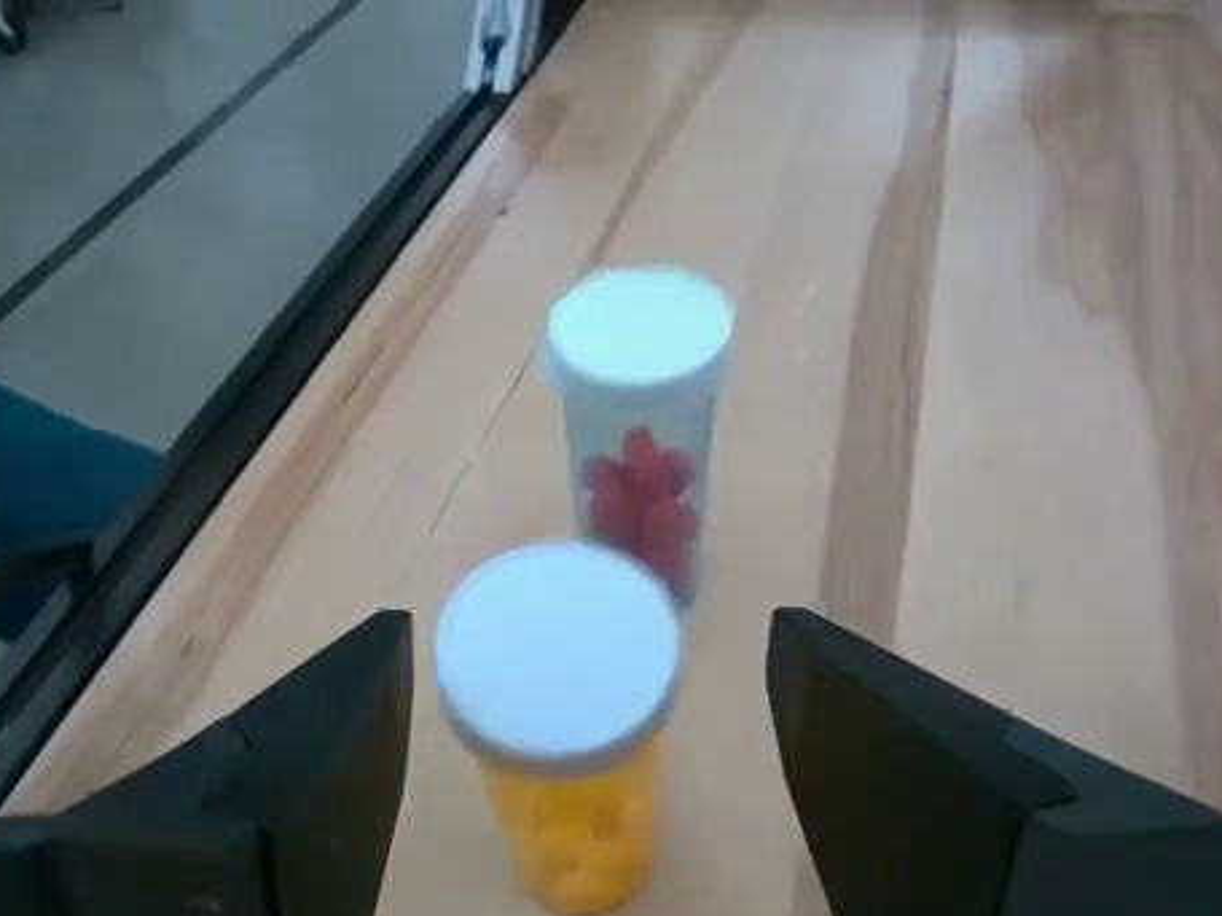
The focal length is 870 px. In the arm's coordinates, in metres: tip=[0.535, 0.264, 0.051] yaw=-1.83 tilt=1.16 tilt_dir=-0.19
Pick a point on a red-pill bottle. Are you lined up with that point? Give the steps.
Red-pill bottle: at (640, 428)
Where the gripper would land, going straight down: (570, 636)
Gap right in the image ≈ 0.012 m
Gap up in the image ≈ 0.027 m
Image right, in the arm's axes = (cos(yaw), sin(yaw)) = (cos(-1.83), sin(-1.83)) = (-0.256, -0.967)
Image up, in the arm's axes = (-sin(yaw), cos(yaw)) = (0.967, -0.256)
Move = gap right × image right + gap up × image up = 0.012 × (-0.256, -0.967) + 0.027 × (0.967, -0.256) = (0.023, -0.019) m
New position = tip + move = (0.535, 0.264) + (0.023, -0.019) = (0.558, 0.245) m
Distance to move = √(0.023² + (-0.019)²) = 0.030 m
Lined up (within 0.02 m)? 0.030 ≥ 0.02, so no
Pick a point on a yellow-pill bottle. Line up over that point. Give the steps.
Yellow-pill bottle: at (557, 726)
Where the gripper would land, going straight down: (570, 636)
Gap right in the image ≈ -0.001 m
Gap up in the image ≈ -0.021 m
Image right, in the arm's axes = (cos(yaw), sin(yaw)) = (cos(-1.83), sin(-1.83)) = (-0.256, -0.967)
Image up, in the arm's axes = (-sin(yaw), cos(yaw)) = (0.967, -0.256)
Move = gap right × image right + gap up × image up = -0.001 × (-0.256, -0.967) + (-0.021) × (0.967, -0.256) = (-0.020, 0.006) m
New position = tip + move = (0.535, 0.264) + (-0.020, 0.006) = (0.515, 0.270) m
Distance to move = √((-0.020)² + 0.006²) = 0.021 m
Lined up before the move (within 0.02 m)? 0.021 ≥ 0.02, so no
